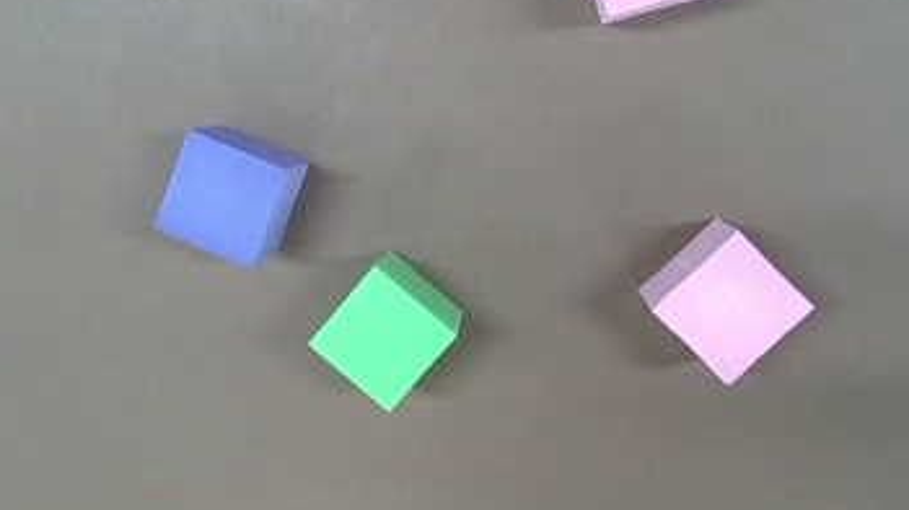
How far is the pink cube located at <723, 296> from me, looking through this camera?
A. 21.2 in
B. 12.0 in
A
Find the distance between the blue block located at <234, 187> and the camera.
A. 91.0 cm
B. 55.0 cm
B
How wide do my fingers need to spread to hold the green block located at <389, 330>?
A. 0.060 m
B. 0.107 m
A
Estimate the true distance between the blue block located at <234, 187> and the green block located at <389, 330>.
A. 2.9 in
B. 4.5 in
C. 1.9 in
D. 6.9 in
B
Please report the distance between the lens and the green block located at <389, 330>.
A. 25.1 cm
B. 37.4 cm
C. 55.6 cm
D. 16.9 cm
C
